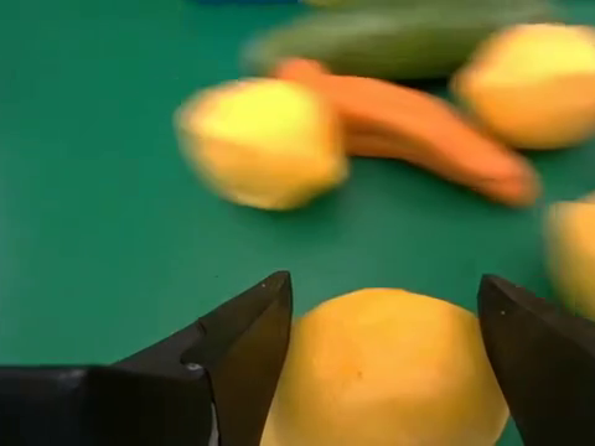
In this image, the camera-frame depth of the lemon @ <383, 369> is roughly 9.2 centimeters.
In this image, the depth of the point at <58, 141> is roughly 20.6 centimeters.
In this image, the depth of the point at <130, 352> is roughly 14.1 centimeters.
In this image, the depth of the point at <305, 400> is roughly 9.5 centimeters.
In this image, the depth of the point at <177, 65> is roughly 23.0 centimeters.
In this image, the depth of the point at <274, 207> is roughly 15.8 centimeters.
